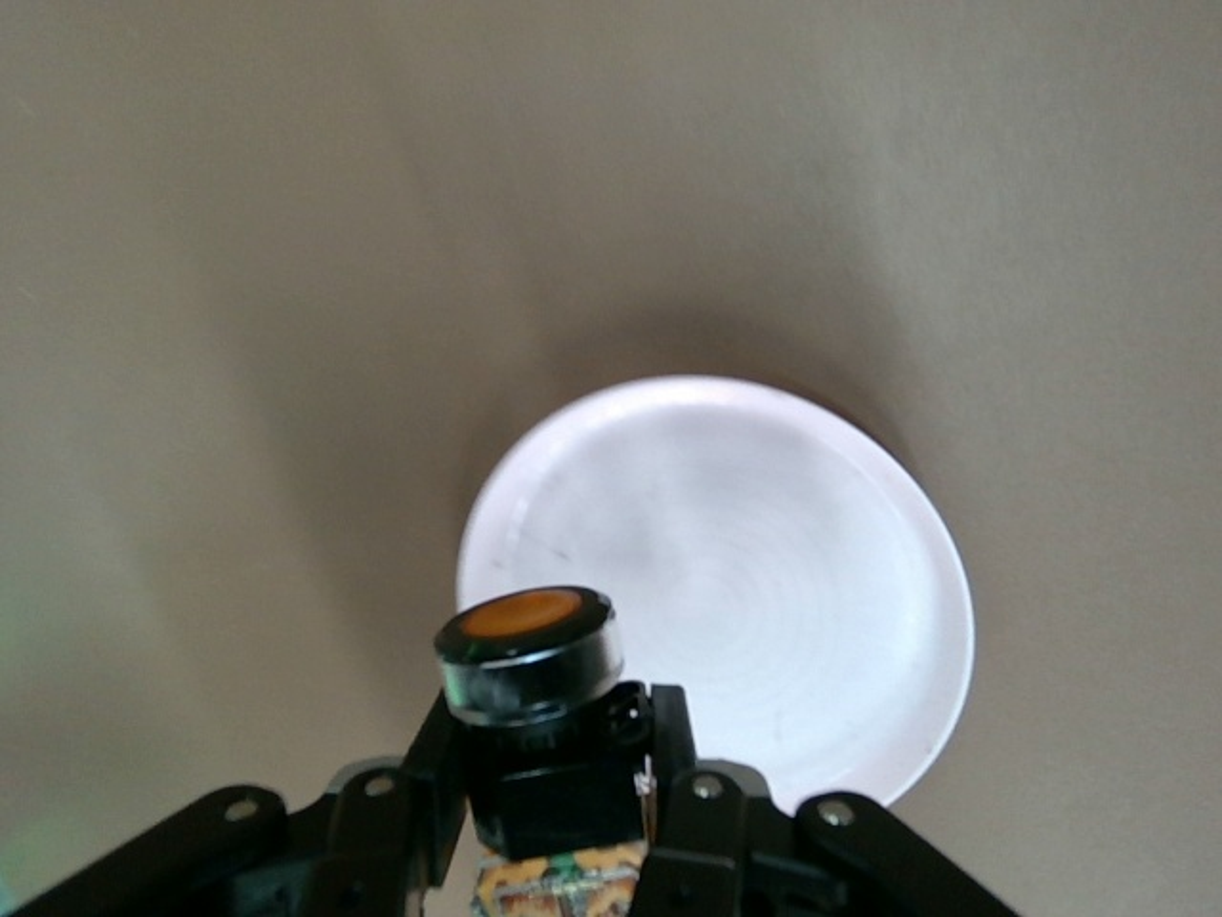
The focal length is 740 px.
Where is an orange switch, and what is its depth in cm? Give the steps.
Pixel: (531, 702)
Edges: (444, 678), (618, 643)
Span in pixels = √((618 − 444)² + (678 − 643)²) = 177 px
Physical span ≈ 3.2 cm
Distance = focal length × physical span / span in pixels = 740 × 3.2 / 177 = 13.4 cm
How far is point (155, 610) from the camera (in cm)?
35.1
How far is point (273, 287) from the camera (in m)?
0.294
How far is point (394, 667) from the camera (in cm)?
32.4
